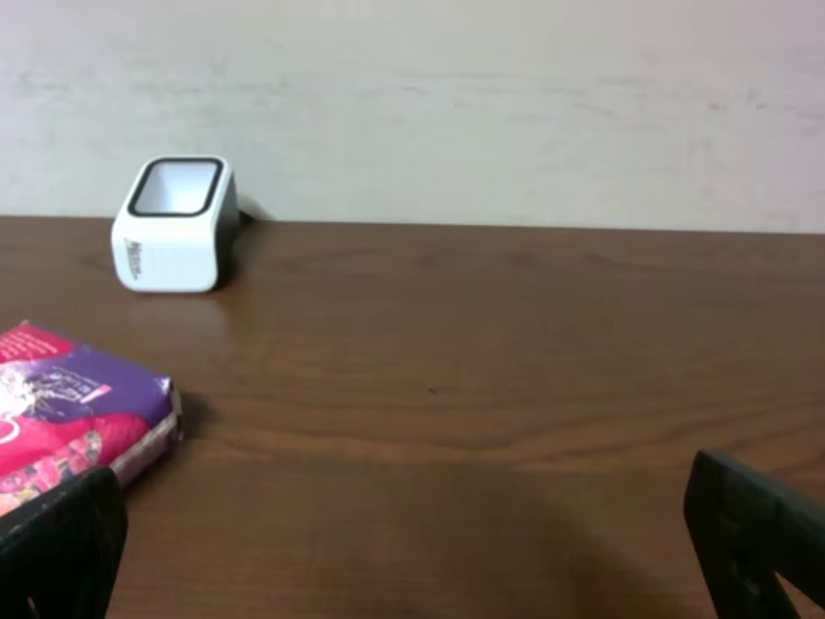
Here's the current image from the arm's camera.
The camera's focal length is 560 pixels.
[INFO] axial distance tip to the small white box-shaped barcode scanner at (176, 226): 374 millimeters
[INFO] left/right shift for the small white box-shaped barcode scanner at (176, 226): 183 millimeters to the left
[INFO] the pink-purple package at (38, 410) distance from viewpoint: 267 millimeters
